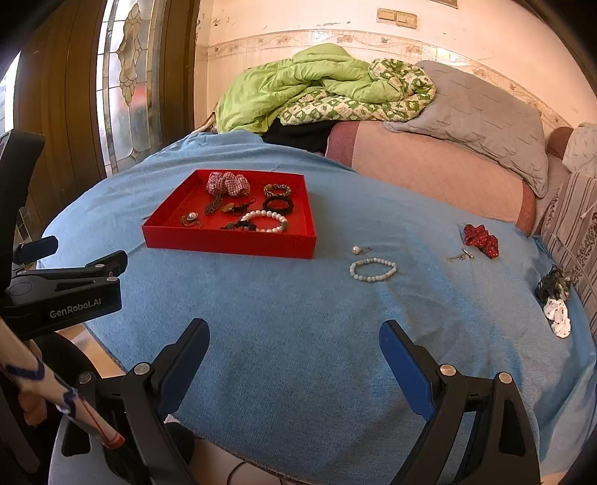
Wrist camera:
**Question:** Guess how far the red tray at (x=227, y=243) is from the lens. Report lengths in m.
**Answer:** 0.281

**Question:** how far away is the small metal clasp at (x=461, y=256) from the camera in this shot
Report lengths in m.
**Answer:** 0.343

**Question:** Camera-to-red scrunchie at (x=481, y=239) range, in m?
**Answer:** 0.347

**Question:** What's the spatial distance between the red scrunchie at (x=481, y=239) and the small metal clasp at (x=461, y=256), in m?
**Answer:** 0.077

